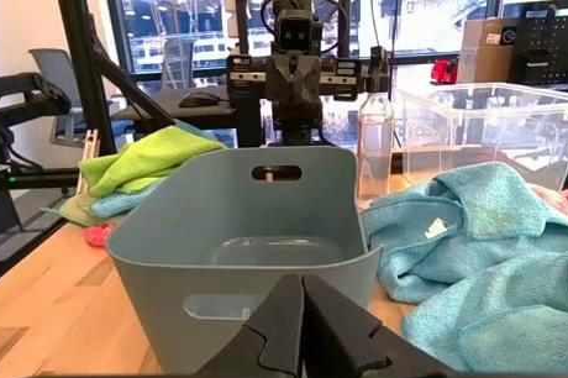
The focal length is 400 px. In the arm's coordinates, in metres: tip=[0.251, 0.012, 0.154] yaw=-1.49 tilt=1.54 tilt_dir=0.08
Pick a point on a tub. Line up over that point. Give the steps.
Tub: pixel (248, 247)
Where the gripper would land: below the image
Offset right in the image ≈ -0.041 m
Offset up in the image ≈ 0.352 m
Image right, in the arm's axes = (cos(yaw), sin(yaw)) = (cos(-1.49), sin(-1.49)) = (0.081, -0.997)
Image up, in the arm's axes = (-sin(yaw), cos(yaw)) = (0.997, 0.081)
Move = offset right × image right + offset up × image up = -0.041 × (0.081, -0.997) + 0.352 × (0.997, 0.081) = (0.348, 0.069) m
New position = tip + move = (0.251, 0.012) + (0.348, 0.069) = (0.599, 0.081) m
Length of the move = √(0.348² + 0.069²) = 0.355 m
Already lined up (within 0.02 m)? 0.355 ≥ 0.02, so no
